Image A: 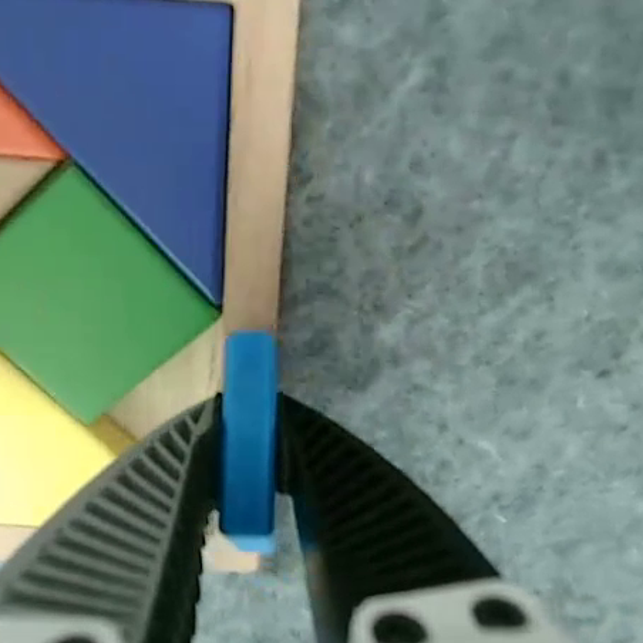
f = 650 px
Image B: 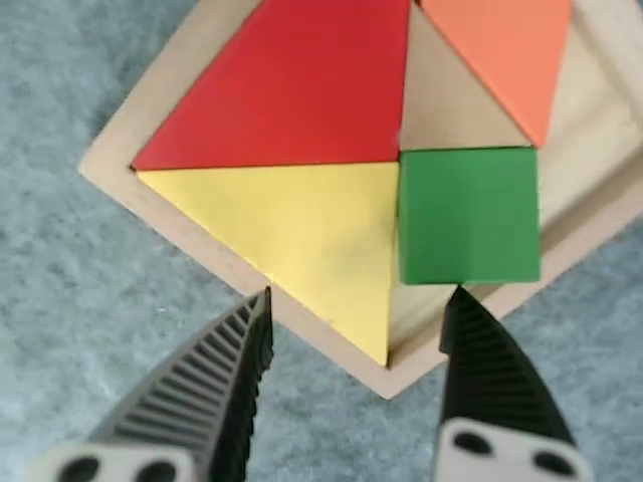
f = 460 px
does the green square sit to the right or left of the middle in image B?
right

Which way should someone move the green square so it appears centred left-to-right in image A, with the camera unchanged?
right

